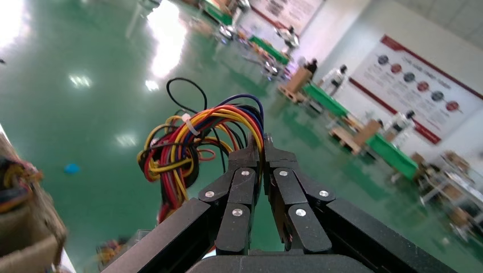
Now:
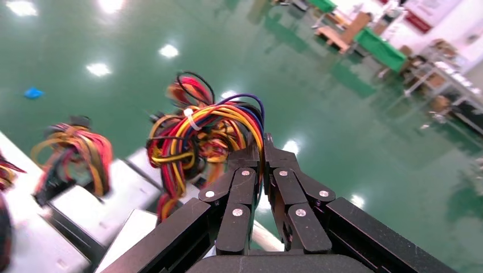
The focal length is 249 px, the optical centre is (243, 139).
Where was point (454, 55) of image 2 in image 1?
[467, 169]
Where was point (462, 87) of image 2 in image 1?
[480, 202]
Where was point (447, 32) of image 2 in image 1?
[457, 146]
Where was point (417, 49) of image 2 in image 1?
[429, 158]
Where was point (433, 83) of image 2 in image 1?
[449, 194]
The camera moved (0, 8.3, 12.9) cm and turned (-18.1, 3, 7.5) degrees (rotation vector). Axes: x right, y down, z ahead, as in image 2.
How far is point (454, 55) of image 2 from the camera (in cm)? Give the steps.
In image 1: (467, 169)
Lens distortion: small
Without the rotation = (467, 169) rotated by (18.1, -3, -7.5) degrees = (448, 62)
Parallax in y = 62 - 55 = 7 px, too small to triangulate
Depth: about 443.1 cm
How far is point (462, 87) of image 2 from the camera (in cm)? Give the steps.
In image 1: (480, 202)
Lens distortion: small
Without the rotation = (480, 202) rotated by (18.1, -3, -7.5) degrees = (455, 92)
Parallax in x = 455 - 462 = -7 px, too small to triangulate
Depth: about 409.4 cm
